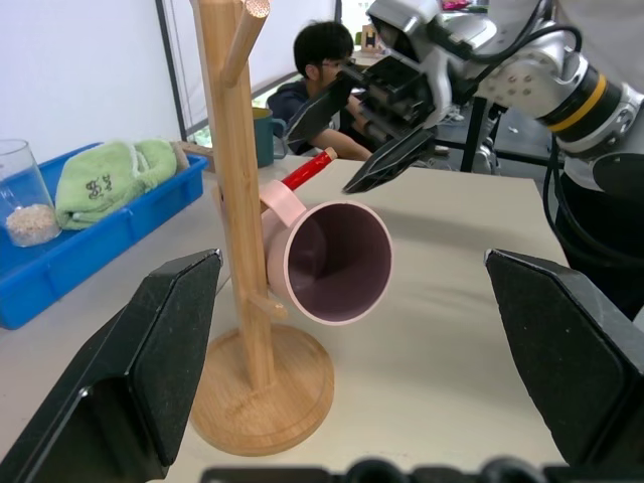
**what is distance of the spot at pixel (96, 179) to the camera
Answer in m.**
0.553 metres

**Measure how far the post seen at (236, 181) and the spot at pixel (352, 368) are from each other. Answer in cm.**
20.6 centimetres

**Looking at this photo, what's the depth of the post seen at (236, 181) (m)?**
0.219 metres

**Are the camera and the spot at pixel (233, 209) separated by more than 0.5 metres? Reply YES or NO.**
NO

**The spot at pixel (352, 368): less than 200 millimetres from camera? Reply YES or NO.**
NO

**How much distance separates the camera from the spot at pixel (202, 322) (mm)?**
90 millimetres

